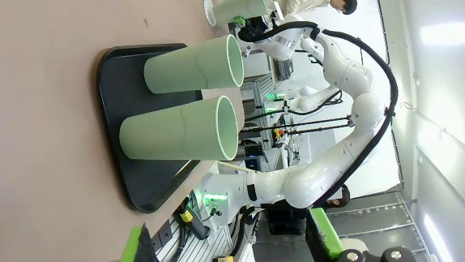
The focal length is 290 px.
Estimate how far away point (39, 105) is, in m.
0.270
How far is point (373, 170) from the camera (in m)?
3.580
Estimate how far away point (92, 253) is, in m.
0.310
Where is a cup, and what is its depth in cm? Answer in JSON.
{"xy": [194, 131], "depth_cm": 35.3}
